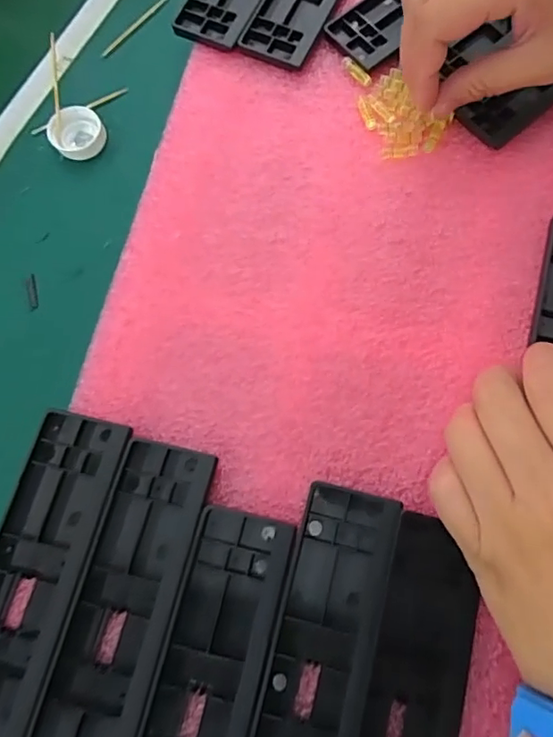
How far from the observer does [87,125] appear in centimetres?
32.5

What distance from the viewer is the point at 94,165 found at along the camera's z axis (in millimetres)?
324

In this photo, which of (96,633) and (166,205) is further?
(166,205)

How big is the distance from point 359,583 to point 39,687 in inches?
5.38

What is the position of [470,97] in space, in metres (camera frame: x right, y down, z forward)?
(0.102, -0.143, 0.247)

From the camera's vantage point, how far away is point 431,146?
0.903ft

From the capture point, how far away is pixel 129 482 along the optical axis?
0.26 m

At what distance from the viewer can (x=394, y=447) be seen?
25.5 cm

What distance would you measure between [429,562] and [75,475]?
0.16 metres

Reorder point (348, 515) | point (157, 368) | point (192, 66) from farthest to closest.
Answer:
1. point (192, 66)
2. point (157, 368)
3. point (348, 515)

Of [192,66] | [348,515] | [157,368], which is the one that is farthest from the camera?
[192,66]

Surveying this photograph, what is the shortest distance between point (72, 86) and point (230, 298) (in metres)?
0.18

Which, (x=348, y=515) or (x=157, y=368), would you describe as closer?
(x=348, y=515)

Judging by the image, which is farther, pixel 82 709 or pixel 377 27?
pixel 377 27

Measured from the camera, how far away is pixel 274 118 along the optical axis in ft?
0.96

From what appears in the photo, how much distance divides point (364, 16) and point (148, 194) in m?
0.17

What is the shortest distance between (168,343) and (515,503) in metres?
0.17

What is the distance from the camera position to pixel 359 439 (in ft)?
0.85

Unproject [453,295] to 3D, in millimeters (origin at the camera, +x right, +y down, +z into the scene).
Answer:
(94, -41, 264)

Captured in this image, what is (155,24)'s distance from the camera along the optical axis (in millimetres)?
337

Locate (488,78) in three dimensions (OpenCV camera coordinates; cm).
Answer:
(10.7, -14.7, 23.4)

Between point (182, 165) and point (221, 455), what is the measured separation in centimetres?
15.9

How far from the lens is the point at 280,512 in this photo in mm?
257
